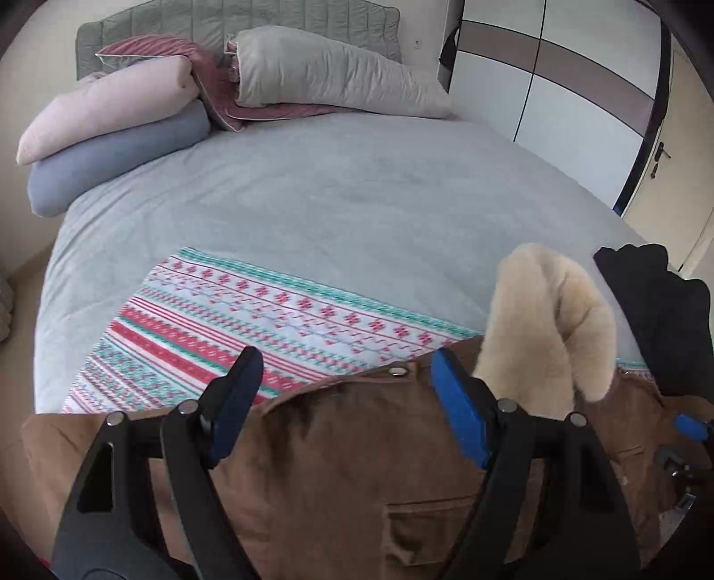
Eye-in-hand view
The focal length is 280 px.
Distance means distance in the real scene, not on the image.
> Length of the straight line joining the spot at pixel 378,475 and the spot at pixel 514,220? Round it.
52 cm
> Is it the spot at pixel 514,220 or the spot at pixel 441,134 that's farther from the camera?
the spot at pixel 441,134
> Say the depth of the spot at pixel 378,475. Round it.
17 cm
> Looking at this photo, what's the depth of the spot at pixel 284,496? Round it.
15 cm
